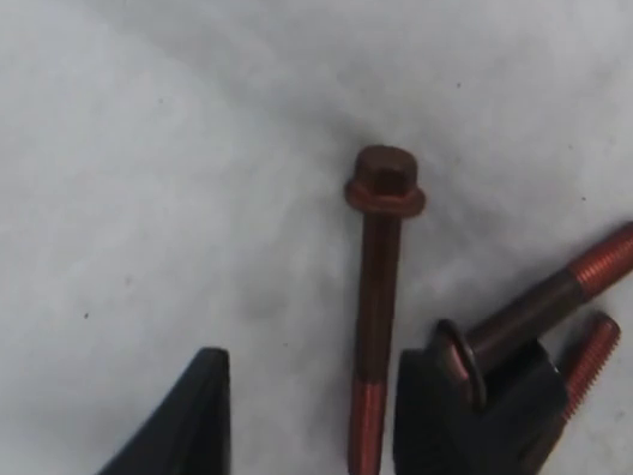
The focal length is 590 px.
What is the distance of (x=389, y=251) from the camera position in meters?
0.17

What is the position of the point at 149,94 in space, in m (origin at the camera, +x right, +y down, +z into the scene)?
(-0.042, -0.036, 0.147)

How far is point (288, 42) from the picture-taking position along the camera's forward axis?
0.15m

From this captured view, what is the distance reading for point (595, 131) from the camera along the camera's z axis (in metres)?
0.18

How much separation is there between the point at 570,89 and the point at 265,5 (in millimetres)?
91

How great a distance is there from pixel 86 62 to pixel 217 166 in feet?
0.13

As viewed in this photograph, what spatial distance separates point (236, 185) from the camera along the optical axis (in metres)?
0.16

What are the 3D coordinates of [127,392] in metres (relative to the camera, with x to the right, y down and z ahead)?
(-0.055, 0.045, 0.173)

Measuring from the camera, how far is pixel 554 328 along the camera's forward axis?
189 mm

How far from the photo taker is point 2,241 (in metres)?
0.15

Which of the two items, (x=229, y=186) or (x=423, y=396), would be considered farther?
(x=229, y=186)

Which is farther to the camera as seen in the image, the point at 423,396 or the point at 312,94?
the point at 312,94

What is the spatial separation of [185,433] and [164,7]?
0.10 m

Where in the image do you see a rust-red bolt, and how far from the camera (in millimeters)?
[379, 314], 170 millimeters

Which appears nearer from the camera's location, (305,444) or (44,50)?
(44,50)

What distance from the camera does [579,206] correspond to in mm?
185

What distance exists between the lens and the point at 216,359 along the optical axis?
0.359 feet
